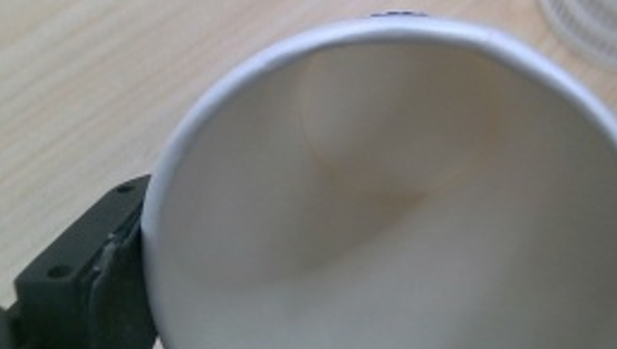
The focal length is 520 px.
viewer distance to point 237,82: 68 mm
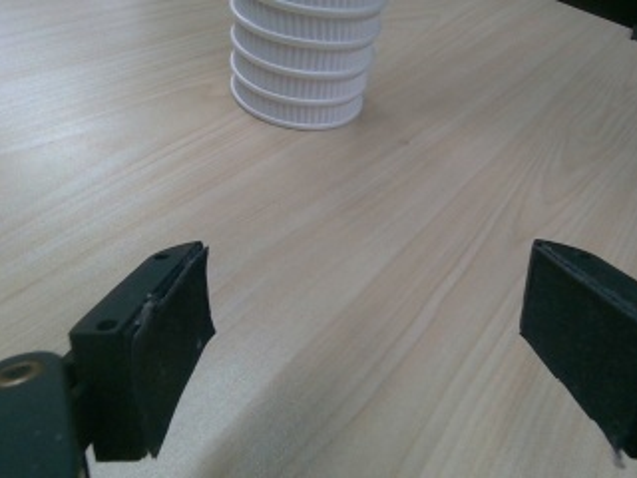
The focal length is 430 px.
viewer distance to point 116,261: 162 mm
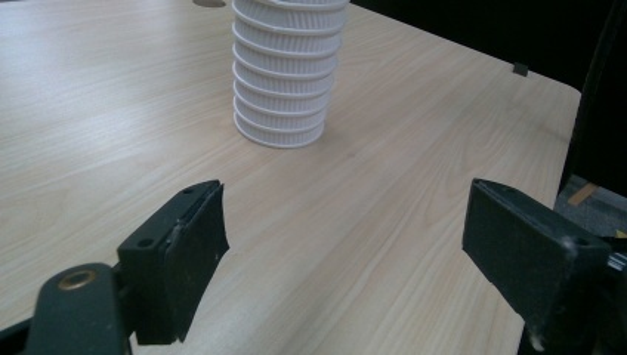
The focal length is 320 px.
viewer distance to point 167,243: 68 mm
